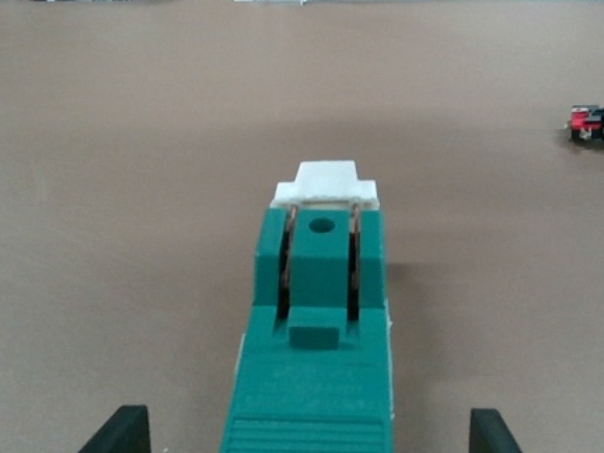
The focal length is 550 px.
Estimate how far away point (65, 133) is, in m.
0.349
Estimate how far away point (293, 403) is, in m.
0.145
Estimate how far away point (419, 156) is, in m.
0.328
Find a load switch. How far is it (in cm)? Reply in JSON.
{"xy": [313, 366], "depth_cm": 15.5}
